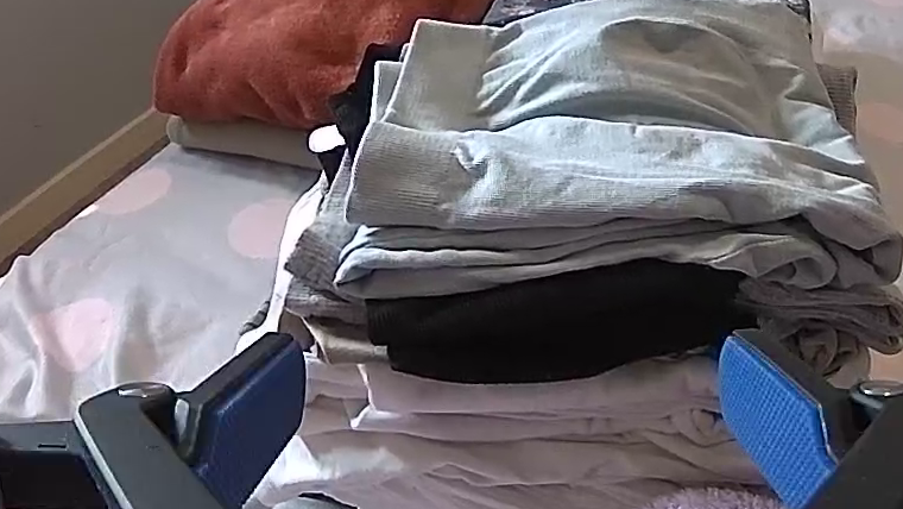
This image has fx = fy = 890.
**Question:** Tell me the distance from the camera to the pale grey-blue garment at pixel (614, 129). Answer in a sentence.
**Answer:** That's 35.3 cm.

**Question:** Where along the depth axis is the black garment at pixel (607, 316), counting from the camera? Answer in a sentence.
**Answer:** It's about 31.6 cm away.

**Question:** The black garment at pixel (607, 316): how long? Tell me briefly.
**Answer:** 13.0 cm or so.

